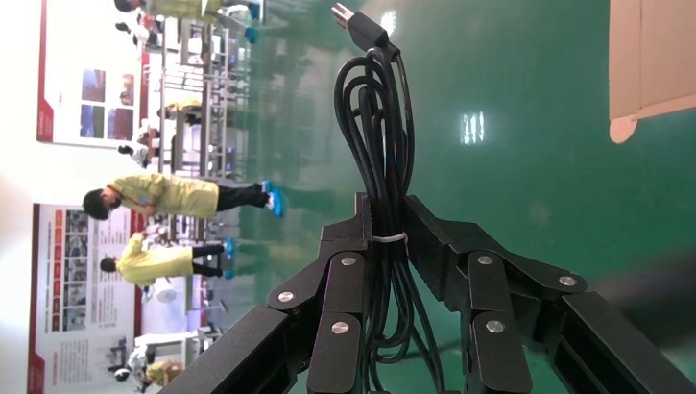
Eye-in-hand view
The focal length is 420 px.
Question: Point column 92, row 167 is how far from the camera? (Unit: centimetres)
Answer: 468.3

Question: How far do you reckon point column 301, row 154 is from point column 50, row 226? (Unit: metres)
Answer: 4.322

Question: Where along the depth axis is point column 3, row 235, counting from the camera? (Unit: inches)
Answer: 177.1

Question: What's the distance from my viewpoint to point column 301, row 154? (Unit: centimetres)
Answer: 163.3

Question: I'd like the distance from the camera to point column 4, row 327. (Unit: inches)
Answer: 180.6

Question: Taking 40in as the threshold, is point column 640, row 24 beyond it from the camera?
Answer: No

